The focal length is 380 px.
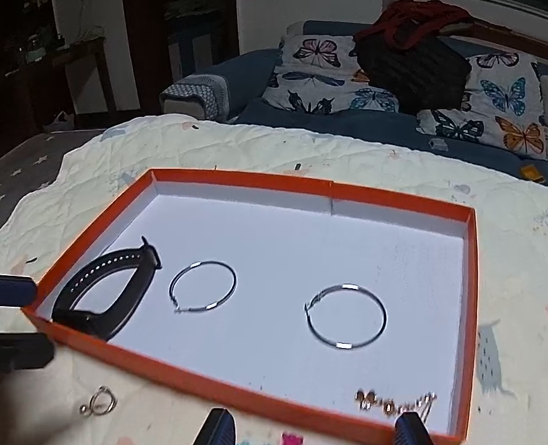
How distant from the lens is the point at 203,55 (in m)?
2.710

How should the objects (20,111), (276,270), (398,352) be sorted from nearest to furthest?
(398,352), (276,270), (20,111)

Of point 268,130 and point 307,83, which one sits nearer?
point 268,130

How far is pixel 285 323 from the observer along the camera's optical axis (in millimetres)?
199

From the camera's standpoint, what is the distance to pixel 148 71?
2146 mm

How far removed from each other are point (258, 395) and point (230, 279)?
0.097m

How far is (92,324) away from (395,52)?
131.7cm

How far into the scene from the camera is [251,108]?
4.389ft

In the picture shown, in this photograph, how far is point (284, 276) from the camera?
0.748 ft

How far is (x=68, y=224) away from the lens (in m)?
0.312

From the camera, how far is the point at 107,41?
202.1cm

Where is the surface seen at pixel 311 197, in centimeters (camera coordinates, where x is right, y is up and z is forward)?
(2.7, 1.9, 27.5)

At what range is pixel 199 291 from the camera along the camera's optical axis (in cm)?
22.6

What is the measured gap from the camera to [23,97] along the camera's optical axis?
171.0 cm

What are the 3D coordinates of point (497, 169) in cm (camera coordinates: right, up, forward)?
(63.0, 18.8, 96.2)

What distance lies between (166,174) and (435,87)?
1.129m

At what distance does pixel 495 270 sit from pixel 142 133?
1.278 feet

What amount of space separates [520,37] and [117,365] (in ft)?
5.586

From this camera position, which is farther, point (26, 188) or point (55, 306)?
point (26, 188)

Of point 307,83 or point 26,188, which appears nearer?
point 26,188

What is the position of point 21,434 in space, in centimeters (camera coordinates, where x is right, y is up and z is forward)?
(-14.6, -10.4, 15.2)

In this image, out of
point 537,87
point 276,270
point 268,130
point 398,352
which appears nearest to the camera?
point 398,352

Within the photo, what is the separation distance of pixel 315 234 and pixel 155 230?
4.78 inches
